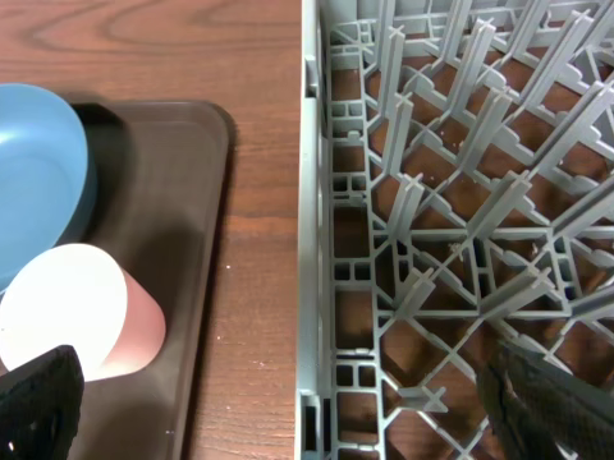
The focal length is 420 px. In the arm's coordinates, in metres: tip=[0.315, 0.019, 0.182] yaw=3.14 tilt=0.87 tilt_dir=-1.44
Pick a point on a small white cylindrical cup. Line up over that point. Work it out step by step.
Small white cylindrical cup: at (76, 304)
Going straight down, the gripper lands at: (308, 397)
Offset right in the picture: about -0.125 m
Offset up in the picture: about 0.047 m
Picture right, in the arm's axes = (cos(yaw), sin(yaw)) = (cos(3.14), sin(3.14)) = (-1.000, 0.002)
Picture up, in the arm's axes = (-sin(yaw), cos(yaw)) = (-0.002, -1.000)
Move = offset right * picture right + offset up * picture up = -0.125 * (-1.000, 0.002) + 0.047 * (-0.002, -1.000) = (0.125, -0.047) m
Target = tip + move = (0.315, 0.019) + (0.125, -0.047) = (0.440, -0.028) m
Distance to move = sqrt(0.125^2 + (-0.047)^2) = 0.134 m
Lined up before the move (within 0.02 m)? 0.134 >= 0.02, so no
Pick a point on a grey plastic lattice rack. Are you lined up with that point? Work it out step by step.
Grey plastic lattice rack: at (544, 222)
Going straight down, the gripper lands at: (308, 397)
Offset right in the picture: about 0.152 m
Offset up in the picture: about 0.110 m
Picture right, in the arm's axes = (cos(yaw), sin(yaw)) = (cos(3.14), sin(3.14)) = (-1.000, 0.002)
Picture up, in the arm's axes = (-sin(yaw), cos(yaw)) = (-0.002, -1.000)
Move = offset right * picture right + offset up * picture up = 0.152 * (-1.000, 0.002) + 0.110 * (-0.002, -1.000) = (-0.152, -0.110) m
Target = tip + move = (0.315, 0.019) + (-0.152, -0.110) = (0.163, -0.091) m
Distance to move = sqrt((-0.152)^2 + (-0.110)^2) = 0.188 m
Lined up (within 0.02 m)? 0.188 >= 0.02, so no
